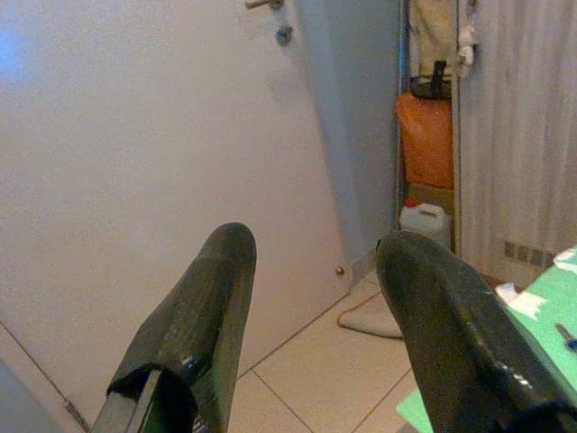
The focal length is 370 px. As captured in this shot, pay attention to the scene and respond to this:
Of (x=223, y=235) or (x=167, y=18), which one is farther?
(x=167, y=18)

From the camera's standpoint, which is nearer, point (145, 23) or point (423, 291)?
point (423, 291)

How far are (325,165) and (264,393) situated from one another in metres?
0.681

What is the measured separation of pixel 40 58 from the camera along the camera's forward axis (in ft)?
2.072

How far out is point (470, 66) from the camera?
0.888 m

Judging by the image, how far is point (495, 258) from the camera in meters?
1.077

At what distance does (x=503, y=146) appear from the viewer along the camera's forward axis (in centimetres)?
93.1

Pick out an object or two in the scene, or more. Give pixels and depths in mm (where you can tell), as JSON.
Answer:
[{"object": "cloth", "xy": [373, 316]}, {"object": "white jug", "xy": [425, 225], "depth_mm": 1222}, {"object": "pale door", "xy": [153, 163]}]

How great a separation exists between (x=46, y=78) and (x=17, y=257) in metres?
0.333

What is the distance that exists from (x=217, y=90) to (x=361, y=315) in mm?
781

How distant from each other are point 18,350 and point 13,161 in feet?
1.217

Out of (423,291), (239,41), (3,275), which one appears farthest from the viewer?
(239,41)

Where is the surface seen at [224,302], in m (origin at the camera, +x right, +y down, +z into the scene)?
(-0.012, 0.015, 0.067)

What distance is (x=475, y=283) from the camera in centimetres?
7.0

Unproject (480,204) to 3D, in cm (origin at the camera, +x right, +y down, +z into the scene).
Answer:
(53.3, -3.9, 104.0)

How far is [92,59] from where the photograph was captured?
679 millimetres

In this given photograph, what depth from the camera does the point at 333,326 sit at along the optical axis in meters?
1.181

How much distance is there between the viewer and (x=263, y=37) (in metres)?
0.883
